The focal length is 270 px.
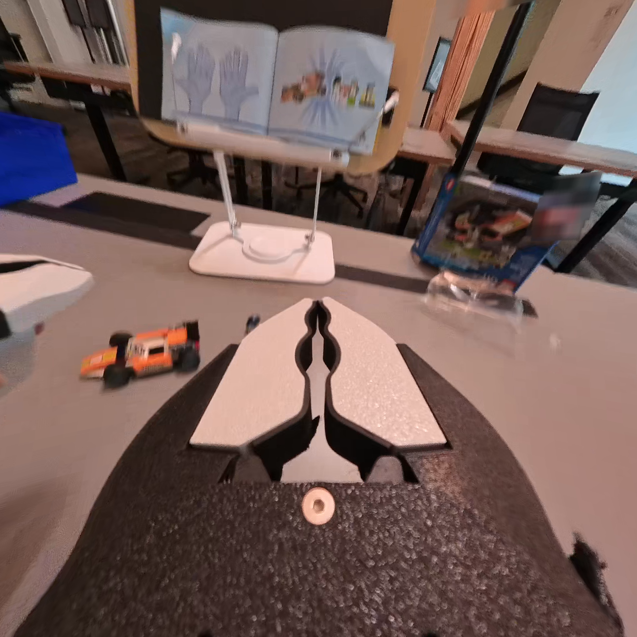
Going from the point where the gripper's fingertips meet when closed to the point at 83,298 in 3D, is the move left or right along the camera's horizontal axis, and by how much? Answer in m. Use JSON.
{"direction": "left", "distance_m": 0.297}

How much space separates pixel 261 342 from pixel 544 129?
110.83 inches

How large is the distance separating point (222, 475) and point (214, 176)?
8.699 ft

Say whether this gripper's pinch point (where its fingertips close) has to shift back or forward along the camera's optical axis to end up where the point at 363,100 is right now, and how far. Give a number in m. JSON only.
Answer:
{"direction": "forward", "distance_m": 0.162}

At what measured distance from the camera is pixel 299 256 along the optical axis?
18.05 inches

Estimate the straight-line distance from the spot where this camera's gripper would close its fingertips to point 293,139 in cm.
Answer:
27.3

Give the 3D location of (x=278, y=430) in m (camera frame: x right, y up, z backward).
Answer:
(-0.010, -0.028, -0.067)

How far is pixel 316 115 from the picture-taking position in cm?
30.7

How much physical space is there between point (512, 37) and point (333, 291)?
127.9 cm

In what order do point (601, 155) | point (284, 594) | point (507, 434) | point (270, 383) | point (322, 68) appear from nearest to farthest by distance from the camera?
point (284, 594) → point (270, 383) → point (507, 434) → point (322, 68) → point (601, 155)

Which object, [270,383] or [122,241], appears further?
[122,241]

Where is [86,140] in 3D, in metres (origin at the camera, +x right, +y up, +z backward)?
(-2.538, 1.947, -2.918)

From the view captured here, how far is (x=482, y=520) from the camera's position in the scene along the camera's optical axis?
0.048 m

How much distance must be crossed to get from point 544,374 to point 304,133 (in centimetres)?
41.6

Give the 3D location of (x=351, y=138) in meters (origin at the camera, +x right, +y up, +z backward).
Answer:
(0.039, 0.214, -0.319)

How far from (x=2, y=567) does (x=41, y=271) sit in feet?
0.630

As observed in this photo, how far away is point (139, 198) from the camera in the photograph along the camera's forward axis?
55.6 centimetres

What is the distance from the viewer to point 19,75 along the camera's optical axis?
2536mm

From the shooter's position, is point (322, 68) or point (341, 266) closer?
point (322, 68)

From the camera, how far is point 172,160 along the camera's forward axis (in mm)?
2796

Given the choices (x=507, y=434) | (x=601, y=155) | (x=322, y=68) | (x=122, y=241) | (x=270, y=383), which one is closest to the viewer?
(x=270, y=383)

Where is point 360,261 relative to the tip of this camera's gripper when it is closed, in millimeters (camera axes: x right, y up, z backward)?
(74, 92, -332)

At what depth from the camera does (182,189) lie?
224.1cm

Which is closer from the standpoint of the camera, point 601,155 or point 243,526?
point 243,526

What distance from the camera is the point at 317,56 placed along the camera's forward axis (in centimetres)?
29.1

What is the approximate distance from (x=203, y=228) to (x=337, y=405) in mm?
516

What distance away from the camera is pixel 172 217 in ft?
1.685
